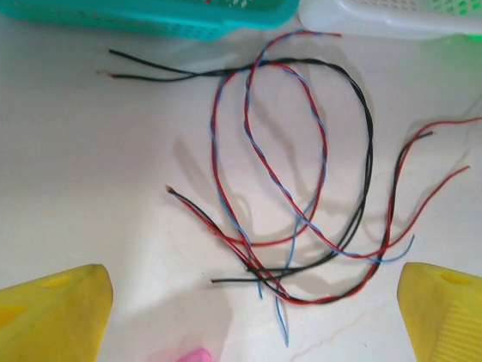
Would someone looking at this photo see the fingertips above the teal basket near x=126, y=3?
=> no
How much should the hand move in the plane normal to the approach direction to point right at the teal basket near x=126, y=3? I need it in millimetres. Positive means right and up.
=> -79, 67
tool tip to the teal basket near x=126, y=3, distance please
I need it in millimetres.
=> 192
